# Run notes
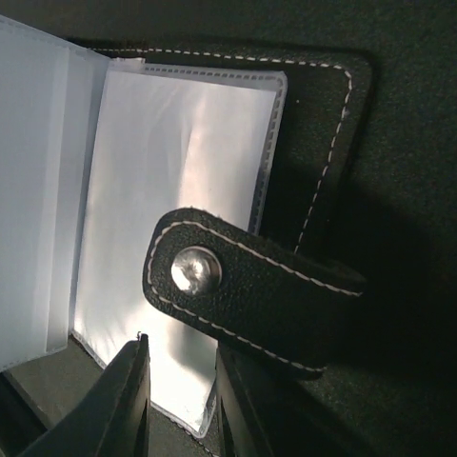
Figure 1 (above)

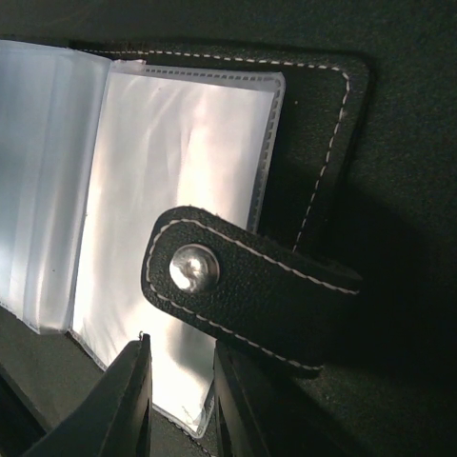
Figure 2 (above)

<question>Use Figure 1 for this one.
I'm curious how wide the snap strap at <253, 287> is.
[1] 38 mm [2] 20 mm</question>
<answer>[2]</answer>
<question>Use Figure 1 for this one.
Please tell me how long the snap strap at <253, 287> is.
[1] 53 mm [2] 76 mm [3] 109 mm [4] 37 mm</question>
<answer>[4]</answer>
